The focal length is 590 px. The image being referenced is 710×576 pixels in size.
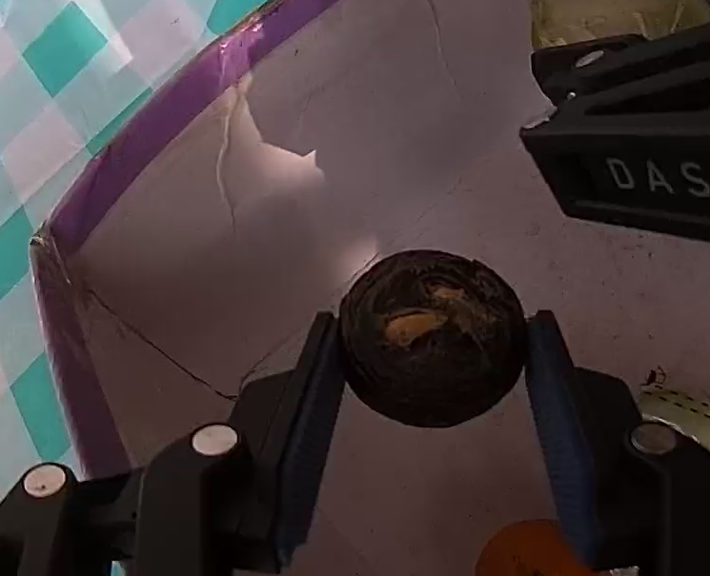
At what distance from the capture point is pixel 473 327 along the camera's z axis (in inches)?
4.32

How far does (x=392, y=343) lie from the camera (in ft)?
0.367

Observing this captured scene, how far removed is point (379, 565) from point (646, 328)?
0.417 feet

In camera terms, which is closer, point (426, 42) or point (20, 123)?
point (426, 42)

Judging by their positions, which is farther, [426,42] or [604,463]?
[426,42]

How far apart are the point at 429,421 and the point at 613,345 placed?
0.374 feet

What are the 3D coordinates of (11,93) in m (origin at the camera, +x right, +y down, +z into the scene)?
(-0.257, -0.127, 0.360)

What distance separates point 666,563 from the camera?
0.054 meters

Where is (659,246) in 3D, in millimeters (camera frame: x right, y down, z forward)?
(119, -13, 208)

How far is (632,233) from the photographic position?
0.701 feet

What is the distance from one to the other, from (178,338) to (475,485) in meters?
0.110

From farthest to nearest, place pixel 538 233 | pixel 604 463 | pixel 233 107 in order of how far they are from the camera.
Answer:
pixel 538 233
pixel 233 107
pixel 604 463

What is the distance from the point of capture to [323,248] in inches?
8.70

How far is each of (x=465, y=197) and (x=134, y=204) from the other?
5.52 inches

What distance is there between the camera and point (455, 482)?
193 mm

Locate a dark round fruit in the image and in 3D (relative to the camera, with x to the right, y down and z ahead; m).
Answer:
(430, 339), at (0.014, 0.010, 0.109)

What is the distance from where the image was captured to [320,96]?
0.184 metres

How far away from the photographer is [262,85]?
0.167 m
